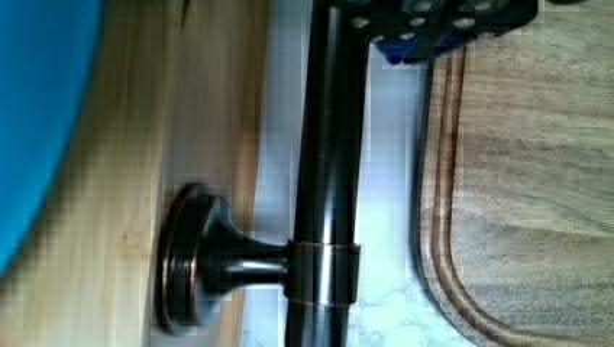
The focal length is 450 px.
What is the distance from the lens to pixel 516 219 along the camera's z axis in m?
0.216

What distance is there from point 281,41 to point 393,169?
3.48 inches

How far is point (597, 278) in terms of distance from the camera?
0.210 metres

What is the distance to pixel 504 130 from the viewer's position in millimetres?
220

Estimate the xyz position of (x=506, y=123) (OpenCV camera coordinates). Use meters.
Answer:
(0.094, -0.022, 0.220)

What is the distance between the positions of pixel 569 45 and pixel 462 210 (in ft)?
0.322

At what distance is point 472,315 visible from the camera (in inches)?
8.19

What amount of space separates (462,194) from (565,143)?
5.5cm

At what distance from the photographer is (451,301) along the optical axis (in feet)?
0.685

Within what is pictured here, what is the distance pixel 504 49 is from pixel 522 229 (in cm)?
8.9

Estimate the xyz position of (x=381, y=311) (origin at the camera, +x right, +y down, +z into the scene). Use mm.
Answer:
(33, 70, 219)

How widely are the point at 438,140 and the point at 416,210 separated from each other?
0.118 ft

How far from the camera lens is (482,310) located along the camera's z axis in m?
0.209

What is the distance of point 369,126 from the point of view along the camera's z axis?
22.9 cm

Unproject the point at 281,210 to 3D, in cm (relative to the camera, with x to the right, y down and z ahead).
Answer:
(-1.6, 2.1, 22.6)

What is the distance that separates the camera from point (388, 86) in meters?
0.230

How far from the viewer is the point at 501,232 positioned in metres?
0.215

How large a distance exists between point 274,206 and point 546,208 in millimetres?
132
